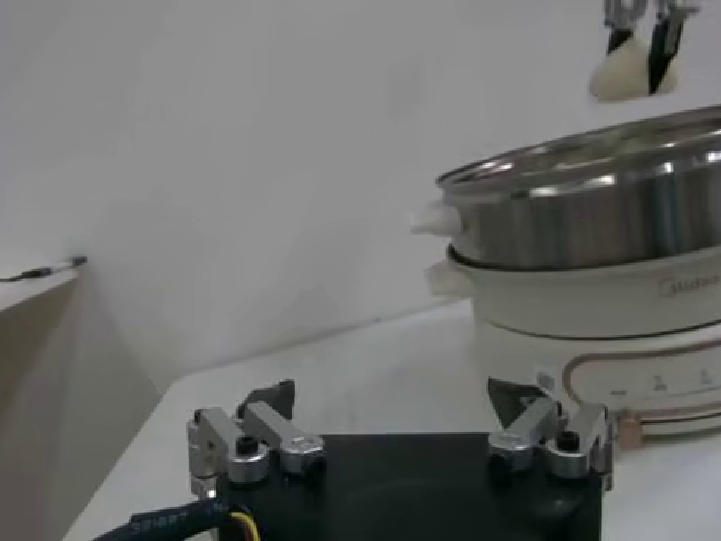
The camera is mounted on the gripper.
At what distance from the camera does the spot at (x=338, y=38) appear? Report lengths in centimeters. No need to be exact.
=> Looks like 68 centimeters.
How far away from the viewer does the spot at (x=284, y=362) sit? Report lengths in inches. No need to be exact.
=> Depth: 28 inches.
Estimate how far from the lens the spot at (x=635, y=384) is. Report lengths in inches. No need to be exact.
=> Maybe 13 inches.
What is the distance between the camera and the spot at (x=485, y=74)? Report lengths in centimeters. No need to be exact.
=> The depth is 70 centimeters.
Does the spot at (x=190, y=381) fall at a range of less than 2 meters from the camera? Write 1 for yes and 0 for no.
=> 1
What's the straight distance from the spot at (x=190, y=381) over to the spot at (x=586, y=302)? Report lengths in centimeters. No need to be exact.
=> Roughly 59 centimeters in a straight line.
